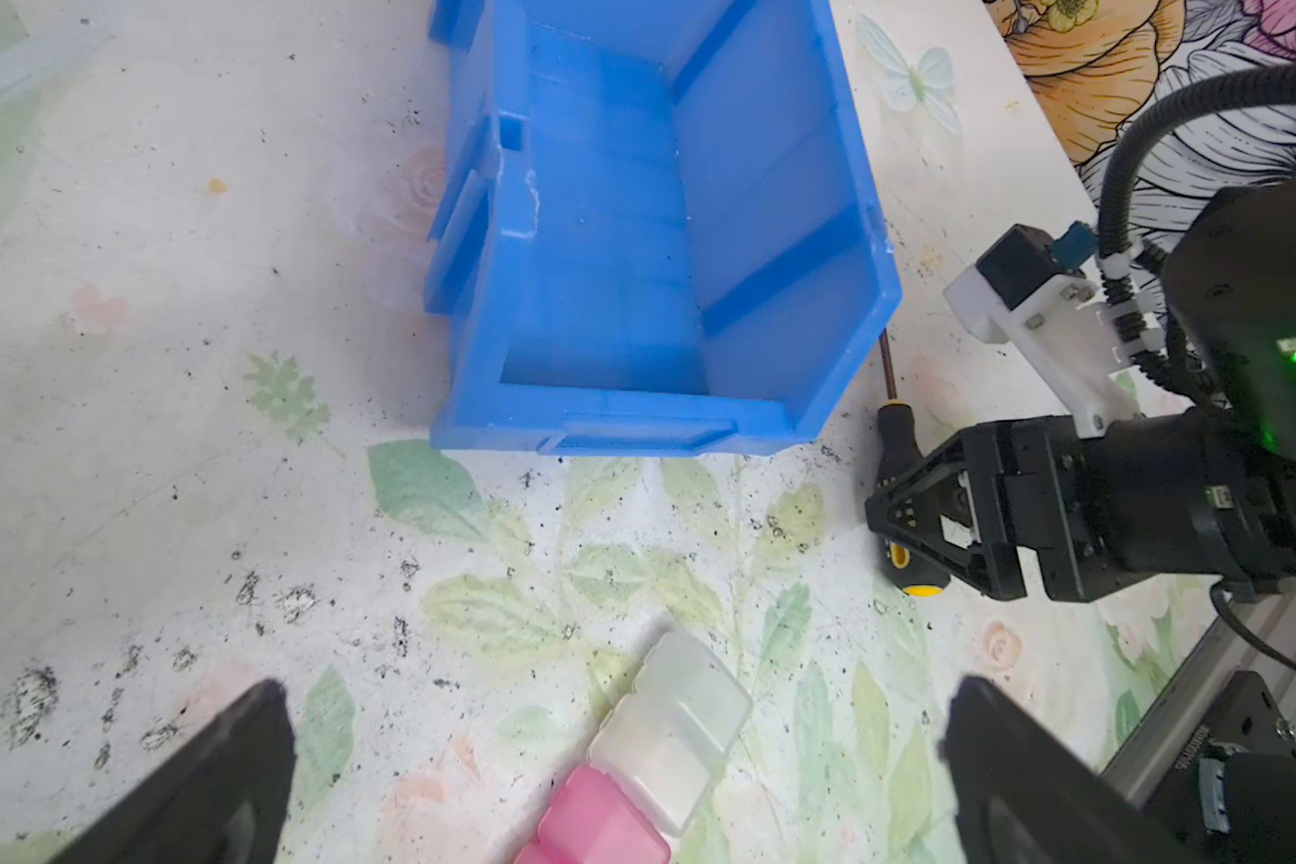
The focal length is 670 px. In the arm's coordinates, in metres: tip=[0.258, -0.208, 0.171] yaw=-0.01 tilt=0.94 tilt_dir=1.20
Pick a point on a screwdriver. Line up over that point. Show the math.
Screwdriver: at (916, 576)
Where the gripper would land: (430, 675)
Error right in the image: about 0.223 m
Error up in the image: about 0.035 m
Image right, in the arm's axes = (cos(yaw), sin(yaw)) = (cos(-0.01), sin(-0.01)) = (1.000, -0.010)
Image up, in the arm's axes = (-sin(yaw), cos(yaw)) = (0.010, 1.000)
Move = error right * image right + error up * image up = 0.223 * (1.000, -0.010) + 0.035 * (0.010, 1.000) = (0.223, 0.033) m
Goal = tip + move = (0.258, -0.208) + (0.223, 0.033) = (0.481, -0.175) m
Length of the move = sqrt(0.223^2 + 0.033^2) = 0.225 m
Lined up already (within 0.02 m)? 0.225 >= 0.02, so no
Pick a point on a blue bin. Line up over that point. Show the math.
Blue bin: at (663, 282)
Where the gripper would land: (430, 675)
Error right in the image: about 0.095 m
Error up in the image: about 0.162 m
Image right, in the arm's axes = (cos(yaw), sin(yaw)) = (cos(-0.01), sin(-0.01)) = (1.000, -0.010)
Image up, in the arm's axes = (-sin(yaw), cos(yaw)) = (0.010, 1.000)
Move = error right * image right + error up * image up = 0.095 * (1.000, -0.010) + 0.162 * (0.010, 1.000) = (0.097, 0.161) m
Goal = tip + move = (0.258, -0.208) + (0.097, 0.161) = (0.355, -0.047) m
Length of the move = sqrt(0.097^2 + 0.161^2) = 0.188 m
Lined up already (within 0.02 m)? 0.188 >= 0.02, so no
